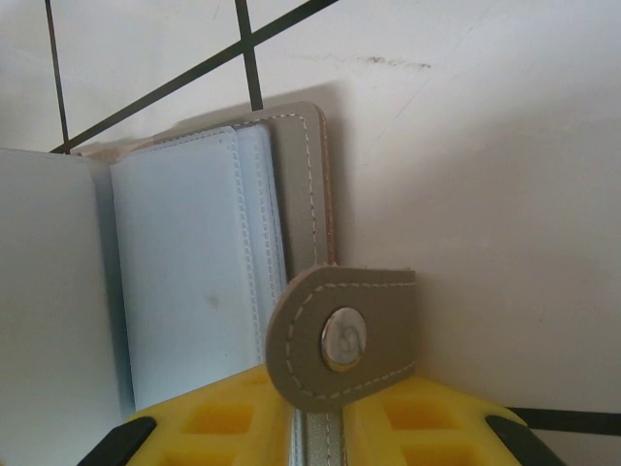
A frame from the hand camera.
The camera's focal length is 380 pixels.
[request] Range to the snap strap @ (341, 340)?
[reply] ~2.5 inches
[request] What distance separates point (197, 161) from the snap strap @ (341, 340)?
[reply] ~2.4 inches
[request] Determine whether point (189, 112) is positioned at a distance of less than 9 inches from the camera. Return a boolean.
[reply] true
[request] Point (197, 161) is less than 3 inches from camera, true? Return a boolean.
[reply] false
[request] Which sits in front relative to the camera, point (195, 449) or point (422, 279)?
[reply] point (195, 449)
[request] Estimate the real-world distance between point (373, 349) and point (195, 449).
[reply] ~1.3 inches
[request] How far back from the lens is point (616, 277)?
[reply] ~2.6 inches
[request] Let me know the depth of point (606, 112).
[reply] ~2.6 inches
